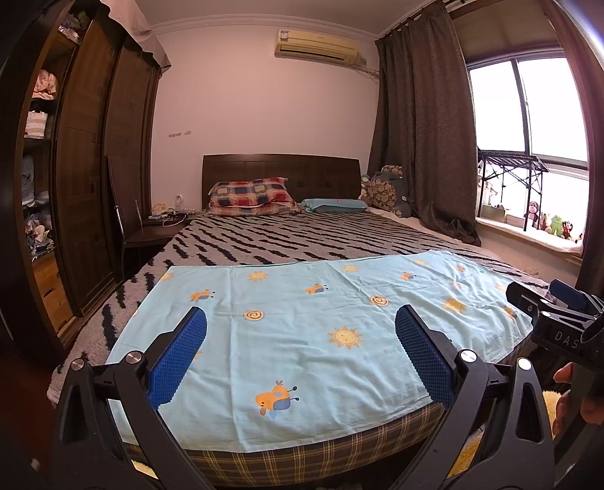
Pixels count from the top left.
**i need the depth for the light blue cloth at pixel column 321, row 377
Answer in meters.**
Estimated at 0.299 meters.

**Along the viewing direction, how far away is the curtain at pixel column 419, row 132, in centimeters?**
Around 147.0 centimeters.

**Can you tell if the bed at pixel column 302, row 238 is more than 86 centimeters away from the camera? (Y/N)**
Y.

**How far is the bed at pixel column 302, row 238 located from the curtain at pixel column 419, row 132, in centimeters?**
Roughly 127.3 centimeters.

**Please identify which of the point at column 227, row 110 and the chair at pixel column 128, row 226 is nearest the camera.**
Going with the chair at pixel column 128, row 226.

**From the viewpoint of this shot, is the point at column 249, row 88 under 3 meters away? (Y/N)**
Y.

